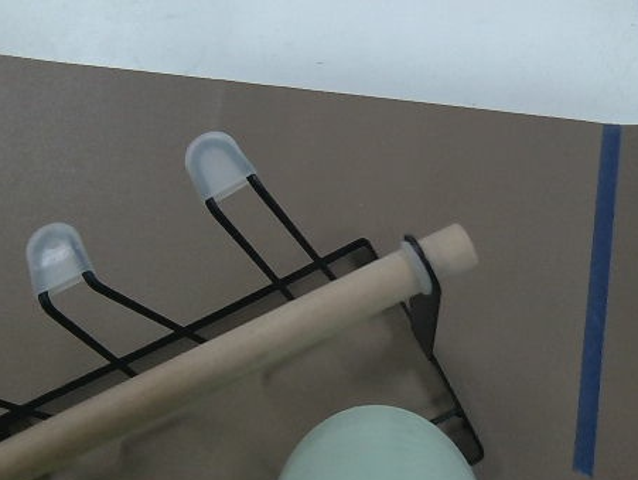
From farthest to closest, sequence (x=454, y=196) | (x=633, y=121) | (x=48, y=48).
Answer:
1. (x=48, y=48)
2. (x=633, y=121)
3. (x=454, y=196)

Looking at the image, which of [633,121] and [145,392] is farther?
[633,121]

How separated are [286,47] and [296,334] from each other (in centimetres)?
34.4

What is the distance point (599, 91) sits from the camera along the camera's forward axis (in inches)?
17.94

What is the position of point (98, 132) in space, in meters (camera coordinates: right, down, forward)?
(-0.139, -0.068, 0.421)

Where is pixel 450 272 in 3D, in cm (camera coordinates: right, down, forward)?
(3.8, 0.9, 18.9)

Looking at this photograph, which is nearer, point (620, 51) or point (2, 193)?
point (2, 193)

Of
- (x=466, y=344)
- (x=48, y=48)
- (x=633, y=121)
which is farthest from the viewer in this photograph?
(x=48, y=48)

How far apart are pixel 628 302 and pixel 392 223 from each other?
136mm

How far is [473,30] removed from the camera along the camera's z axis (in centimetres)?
47.8

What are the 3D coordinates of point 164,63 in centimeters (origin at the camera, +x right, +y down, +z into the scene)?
(-11.4, -13.0, 49.5)

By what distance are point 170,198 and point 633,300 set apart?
27.1 centimetres

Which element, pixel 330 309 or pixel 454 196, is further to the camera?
pixel 454 196

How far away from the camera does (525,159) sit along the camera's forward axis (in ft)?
1.250

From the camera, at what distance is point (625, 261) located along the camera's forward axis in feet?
1.171

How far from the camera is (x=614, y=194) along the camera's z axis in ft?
1.210

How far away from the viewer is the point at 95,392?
370 mm

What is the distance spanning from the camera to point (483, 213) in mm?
375

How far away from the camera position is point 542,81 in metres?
0.460

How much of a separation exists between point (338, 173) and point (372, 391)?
12.9cm

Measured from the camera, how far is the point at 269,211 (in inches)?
15.37

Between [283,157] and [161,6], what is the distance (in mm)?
200

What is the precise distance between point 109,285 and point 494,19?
32.5 centimetres
